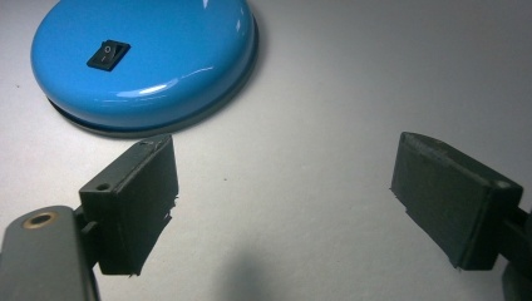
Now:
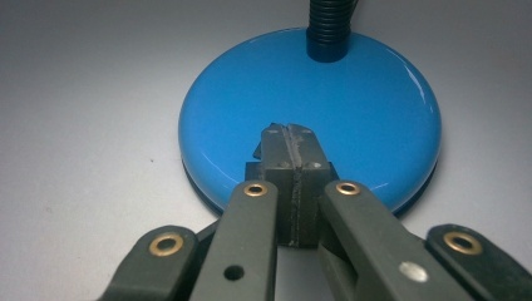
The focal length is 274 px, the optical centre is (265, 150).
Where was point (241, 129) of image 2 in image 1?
[82, 47]
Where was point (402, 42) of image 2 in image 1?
out of view
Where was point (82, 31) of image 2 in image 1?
out of view
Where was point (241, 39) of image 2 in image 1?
out of view
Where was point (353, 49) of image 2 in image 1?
out of view
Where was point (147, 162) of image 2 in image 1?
[13, 88]
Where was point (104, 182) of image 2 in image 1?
out of view
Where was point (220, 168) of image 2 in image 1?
[59, 76]
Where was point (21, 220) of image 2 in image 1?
out of view
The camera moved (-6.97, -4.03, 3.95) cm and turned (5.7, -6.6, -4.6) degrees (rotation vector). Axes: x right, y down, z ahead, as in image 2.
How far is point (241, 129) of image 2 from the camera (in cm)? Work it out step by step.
In image 1: (82, 47)
Lens distortion: small
Without the rotation = (82, 47) rotated by (-5.7, 6.6, 4.6) degrees = (136, 71)
Disparity in x = 136 − 241 = -105 px
Pixels from centre = 136 − 265 = -129 px
Depth = (focal length × move right − pixels from centre × move ahead) ÷ disparity = (274 × (-6.97) − (-129) × 3.95) ÷ (-105) = (-1909.78 − (-509.55)) ÷ (-105) = -1400.23 ÷ (-105) = 13.3 cm
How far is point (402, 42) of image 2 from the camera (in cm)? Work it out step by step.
In image 1: out of view, so can't triangulate
Depth by eye ≈ 19.8 cm
